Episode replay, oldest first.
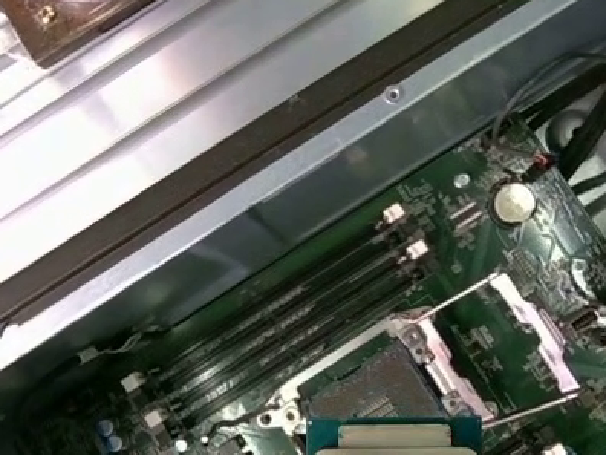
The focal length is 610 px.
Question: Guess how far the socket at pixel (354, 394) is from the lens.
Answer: 28.9 cm.

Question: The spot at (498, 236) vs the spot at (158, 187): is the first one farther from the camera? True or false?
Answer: True.

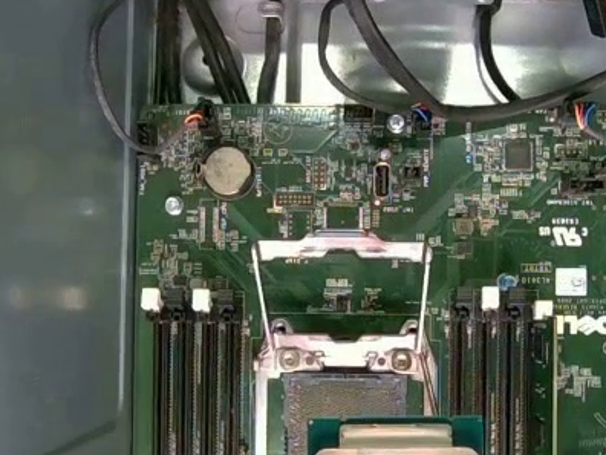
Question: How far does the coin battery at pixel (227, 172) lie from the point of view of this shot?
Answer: 26.1 cm.

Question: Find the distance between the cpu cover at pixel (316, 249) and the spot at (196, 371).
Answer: 7.2 cm.

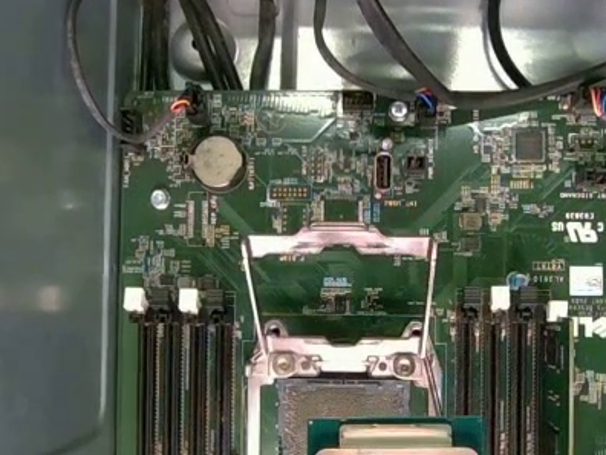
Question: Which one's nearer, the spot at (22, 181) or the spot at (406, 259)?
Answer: The spot at (22, 181).

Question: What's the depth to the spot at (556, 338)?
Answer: 20.7 cm.

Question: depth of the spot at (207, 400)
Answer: 23.7 cm.

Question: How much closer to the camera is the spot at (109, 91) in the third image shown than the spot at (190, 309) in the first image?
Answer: 5.7 cm.

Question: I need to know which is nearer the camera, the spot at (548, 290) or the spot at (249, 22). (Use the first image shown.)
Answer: The spot at (548, 290).

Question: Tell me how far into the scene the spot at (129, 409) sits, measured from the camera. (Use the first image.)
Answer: 30.3 cm.

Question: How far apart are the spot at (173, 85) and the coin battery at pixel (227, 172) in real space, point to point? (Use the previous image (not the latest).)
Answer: 5.6 cm.

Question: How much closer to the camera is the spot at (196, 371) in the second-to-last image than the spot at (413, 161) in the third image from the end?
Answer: 3.9 cm.

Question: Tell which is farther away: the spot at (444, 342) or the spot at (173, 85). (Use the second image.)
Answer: The spot at (173, 85).

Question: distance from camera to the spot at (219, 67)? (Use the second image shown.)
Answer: 28.2 cm.

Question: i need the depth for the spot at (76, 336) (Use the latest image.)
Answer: 21.9 cm.

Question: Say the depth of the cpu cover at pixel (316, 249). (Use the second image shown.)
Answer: 25.7 cm.

